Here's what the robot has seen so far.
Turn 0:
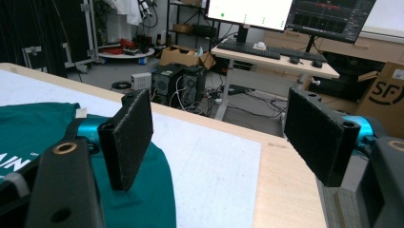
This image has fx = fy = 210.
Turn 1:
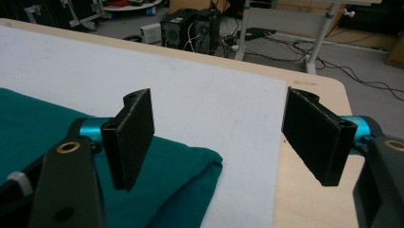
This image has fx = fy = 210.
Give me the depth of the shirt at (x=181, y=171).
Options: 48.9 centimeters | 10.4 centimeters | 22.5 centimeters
22.5 centimeters
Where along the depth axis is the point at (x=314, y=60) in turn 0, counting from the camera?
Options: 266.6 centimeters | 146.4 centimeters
146.4 centimeters
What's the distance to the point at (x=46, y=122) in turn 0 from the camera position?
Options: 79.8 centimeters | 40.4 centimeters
40.4 centimeters
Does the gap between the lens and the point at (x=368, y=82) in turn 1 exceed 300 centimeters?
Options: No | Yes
No
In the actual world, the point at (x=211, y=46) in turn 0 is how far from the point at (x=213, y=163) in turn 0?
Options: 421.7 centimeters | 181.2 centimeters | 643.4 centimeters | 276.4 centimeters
276.4 centimeters
